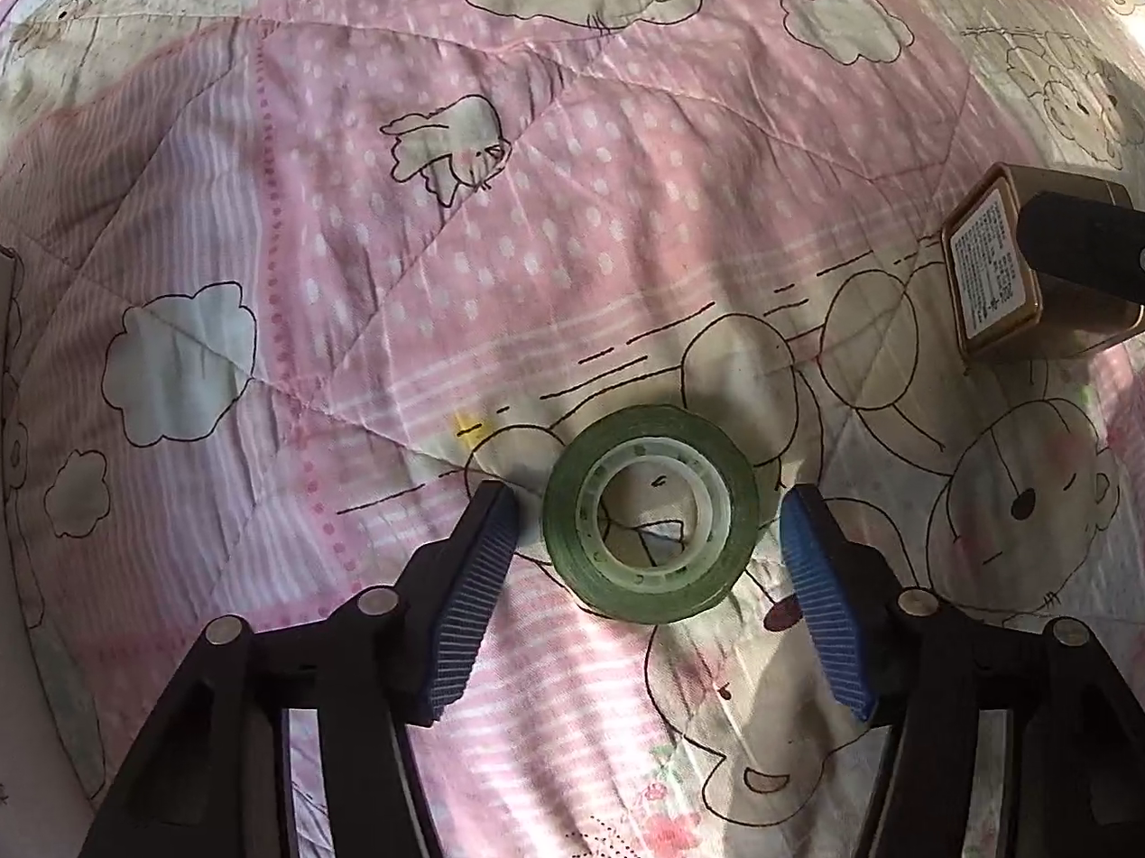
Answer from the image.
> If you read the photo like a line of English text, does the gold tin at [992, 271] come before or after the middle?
after
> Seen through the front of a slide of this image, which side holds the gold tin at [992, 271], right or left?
right
